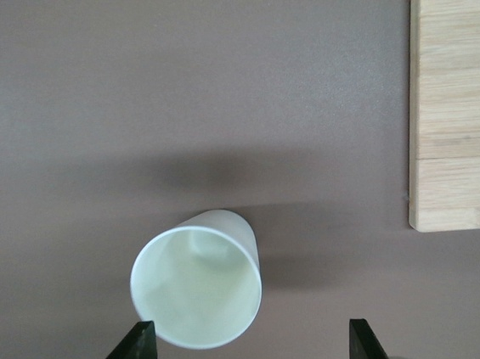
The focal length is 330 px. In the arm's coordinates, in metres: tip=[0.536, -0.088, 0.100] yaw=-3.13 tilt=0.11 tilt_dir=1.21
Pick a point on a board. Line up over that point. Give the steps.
Board: at (475, 127)
Spot straight below the gripper: (258, 285)
Offset right in the image: about 0.149 m
Offset up in the image: about 0.096 m
Image right, in the arm's axes = (cos(yaw), sin(yaw)) = (cos(-3.13), sin(-3.13)) = (-1.000, -0.012)
Image up, in the arm's axes = (-sin(yaw), cos(yaw)) = (0.012, -1.000)
Move = offset right * image right + offset up * image up = 0.149 * (-1.000, -0.012) + 0.096 * (0.012, -1.000) = (-0.148, -0.098) m
Goal = tip + move = (0.536, -0.088) + (-0.148, -0.098) = (0.388, -0.186) m
Distance to move = sqrt((-0.148)^2 + (-0.098)^2) = 0.178 m
Lined up already (within 0.02 m)? 0.178 >= 0.02, so no
